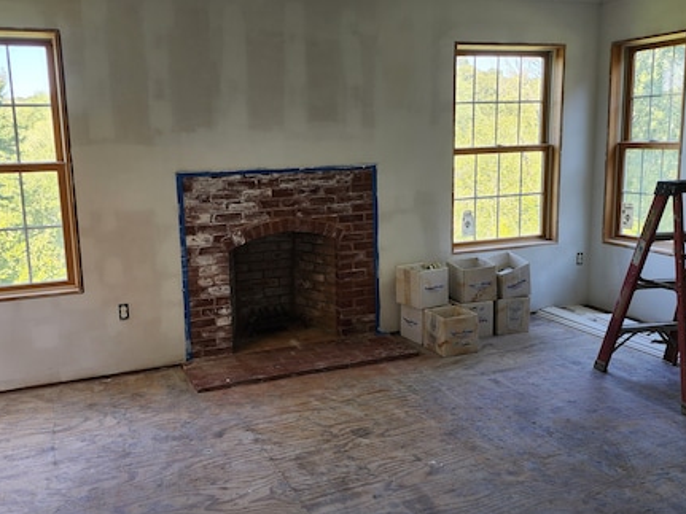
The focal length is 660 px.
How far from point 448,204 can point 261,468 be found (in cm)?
306

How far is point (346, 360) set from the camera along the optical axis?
4.98 m

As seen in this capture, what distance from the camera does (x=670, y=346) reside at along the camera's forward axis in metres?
4.83

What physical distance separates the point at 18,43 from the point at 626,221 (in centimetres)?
518

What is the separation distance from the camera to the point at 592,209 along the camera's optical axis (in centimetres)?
631

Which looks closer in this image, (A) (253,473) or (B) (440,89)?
(A) (253,473)

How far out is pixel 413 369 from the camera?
4.88m

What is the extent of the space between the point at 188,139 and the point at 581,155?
362cm

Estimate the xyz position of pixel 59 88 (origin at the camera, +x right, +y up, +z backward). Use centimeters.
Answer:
(-190, 113, -439)

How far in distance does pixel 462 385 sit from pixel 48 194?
10.3 feet

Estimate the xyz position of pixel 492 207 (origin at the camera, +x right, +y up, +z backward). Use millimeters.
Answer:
(1363, 451, -6081)

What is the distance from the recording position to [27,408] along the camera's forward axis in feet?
14.0

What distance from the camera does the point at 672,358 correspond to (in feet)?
15.9

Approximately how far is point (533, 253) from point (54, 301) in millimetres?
4122

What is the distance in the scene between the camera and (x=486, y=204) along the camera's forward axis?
6.05 meters

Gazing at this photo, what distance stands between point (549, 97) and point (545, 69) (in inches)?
10.2

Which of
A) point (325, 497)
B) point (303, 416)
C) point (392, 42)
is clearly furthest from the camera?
point (392, 42)

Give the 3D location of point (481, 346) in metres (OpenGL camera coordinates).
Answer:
(1.12, -0.72, -5.39)

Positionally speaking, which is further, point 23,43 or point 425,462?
point 23,43

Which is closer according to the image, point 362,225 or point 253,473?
point 253,473

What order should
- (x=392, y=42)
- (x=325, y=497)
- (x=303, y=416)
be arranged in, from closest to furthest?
(x=325, y=497) → (x=303, y=416) → (x=392, y=42)

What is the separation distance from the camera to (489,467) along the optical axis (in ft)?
11.4

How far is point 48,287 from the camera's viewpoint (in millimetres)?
4621
